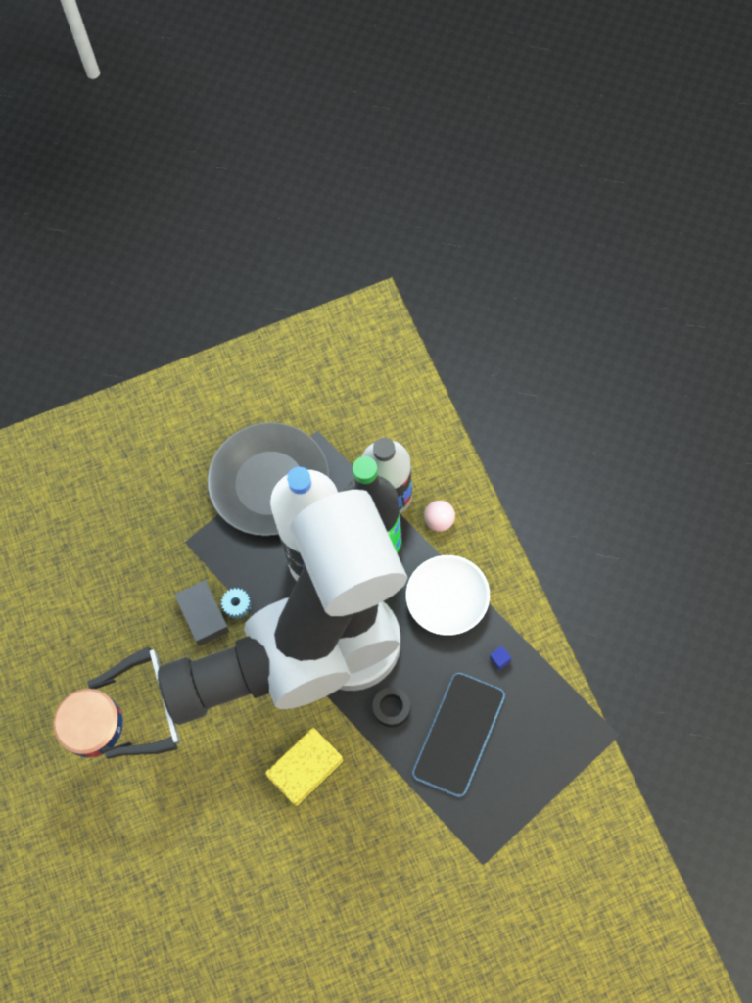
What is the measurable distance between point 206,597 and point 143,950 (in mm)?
481

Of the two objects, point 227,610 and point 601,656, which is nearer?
point 227,610

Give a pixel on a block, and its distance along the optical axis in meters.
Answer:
(500, 658), 2.093 meters

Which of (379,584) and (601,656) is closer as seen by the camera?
(379,584)

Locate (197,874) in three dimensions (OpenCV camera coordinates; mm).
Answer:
(-238, 496, 2028)

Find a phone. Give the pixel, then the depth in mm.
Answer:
(458, 735), 2070 mm

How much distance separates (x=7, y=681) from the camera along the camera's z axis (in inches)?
84.14

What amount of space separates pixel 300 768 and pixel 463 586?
1.136 feet

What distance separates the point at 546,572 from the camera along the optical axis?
111.14 inches

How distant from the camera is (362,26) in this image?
10.800ft

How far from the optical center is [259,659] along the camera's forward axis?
6.349 ft

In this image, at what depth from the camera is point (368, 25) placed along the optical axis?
329.2cm

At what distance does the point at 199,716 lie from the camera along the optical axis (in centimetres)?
195.8

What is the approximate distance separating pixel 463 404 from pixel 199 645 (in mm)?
995

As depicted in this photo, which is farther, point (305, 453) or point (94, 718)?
point (305, 453)

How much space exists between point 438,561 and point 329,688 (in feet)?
0.906

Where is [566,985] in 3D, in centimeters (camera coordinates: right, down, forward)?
(24.4, 62.1, 195.5)

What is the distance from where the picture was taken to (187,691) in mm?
1935

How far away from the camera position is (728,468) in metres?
2.881
